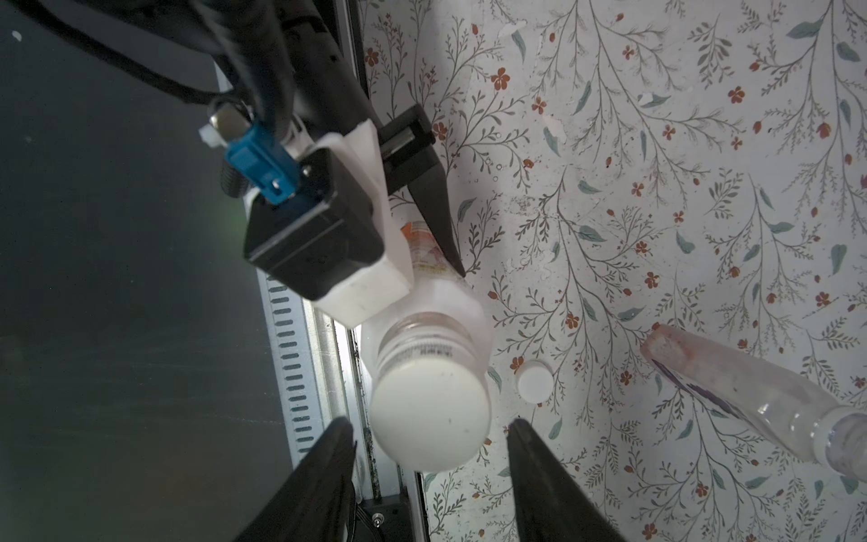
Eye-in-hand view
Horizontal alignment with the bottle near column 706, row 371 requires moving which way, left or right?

right

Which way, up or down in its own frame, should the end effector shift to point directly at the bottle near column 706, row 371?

down

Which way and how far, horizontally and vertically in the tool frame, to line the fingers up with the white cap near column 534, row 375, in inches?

right: 4.3, down: 6.1

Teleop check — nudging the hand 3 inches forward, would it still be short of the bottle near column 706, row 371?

yes

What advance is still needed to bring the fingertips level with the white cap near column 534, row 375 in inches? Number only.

7.1

